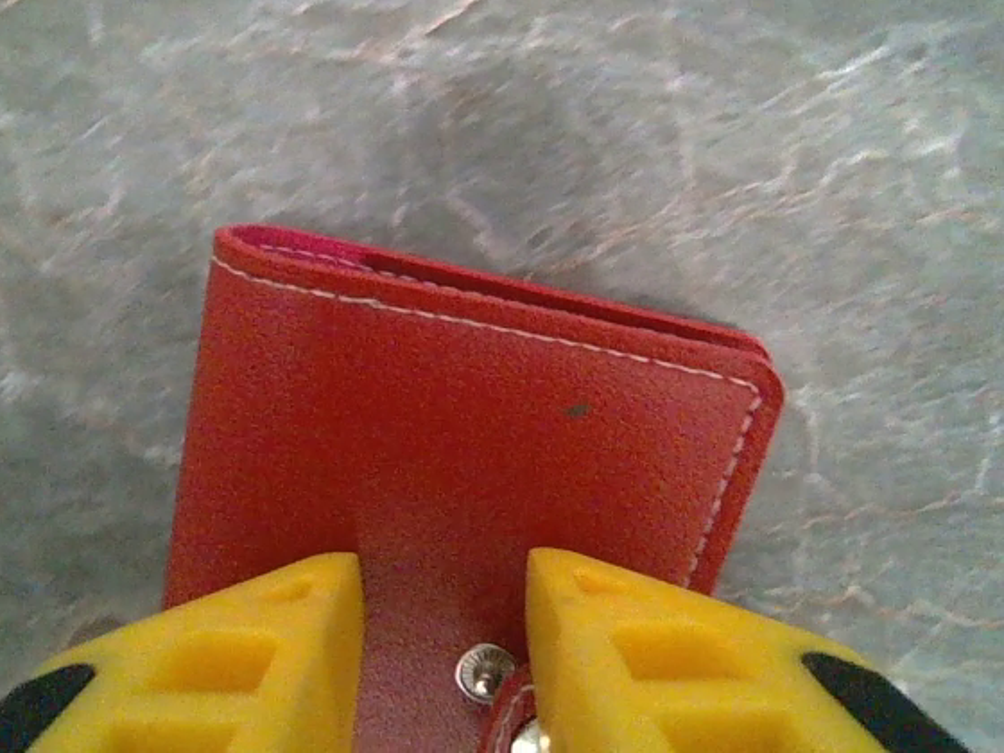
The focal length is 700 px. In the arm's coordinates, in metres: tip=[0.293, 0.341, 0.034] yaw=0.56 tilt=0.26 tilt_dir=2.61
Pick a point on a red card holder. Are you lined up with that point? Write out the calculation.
Red card holder: at (436, 420)
Where the gripper would land: (440, 580)
Error right in the image ≈ -0.001 m
Error up in the image ≈ 0.023 m
Image right, in the arm's axes = (cos(yaw), sin(yaw)) = (cos(0.56), sin(0.56)) = (0.847, 0.531)
Image up, in the arm's axes = (-sin(yaw), cos(yaw)) = (-0.531, 0.847)
Move = error right × image right + error up × image up = -0.001 × (0.847, 0.531) + 0.023 × (-0.531, 0.847) = (-0.013, 0.019) m
Target = tip + move = (0.293, 0.341) + (-0.013, 0.019) = (0.280, 0.360) m
Length of the move = √((-0.013)² + 0.019²) = 0.023 m
Lined up (within 0.02 m)? 0.023 ≥ 0.02, so no
